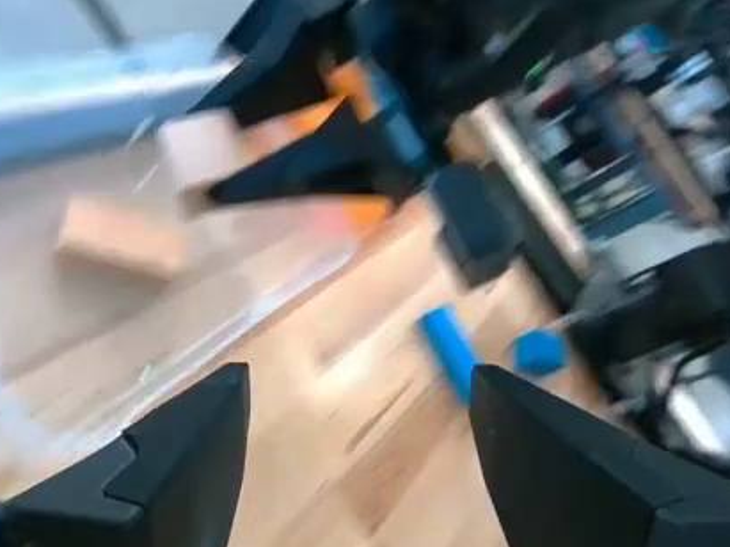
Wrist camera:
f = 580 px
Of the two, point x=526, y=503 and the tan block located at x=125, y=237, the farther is the tan block located at x=125, y=237.
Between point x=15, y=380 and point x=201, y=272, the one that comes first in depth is point x=15, y=380.
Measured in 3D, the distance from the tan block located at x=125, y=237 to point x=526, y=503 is 24.7 cm.
